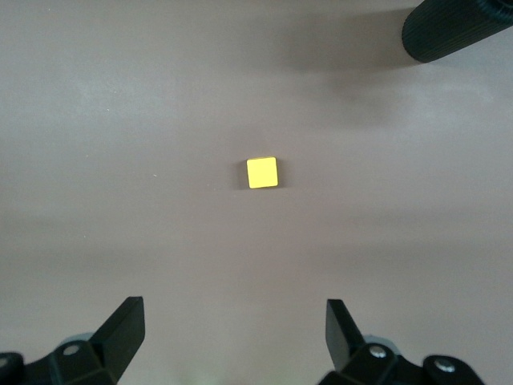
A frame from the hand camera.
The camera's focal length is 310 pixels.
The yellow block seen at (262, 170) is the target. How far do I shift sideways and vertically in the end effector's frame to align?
Right 2.1 cm; up 5.6 cm
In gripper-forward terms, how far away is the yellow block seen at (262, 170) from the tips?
38.0 cm
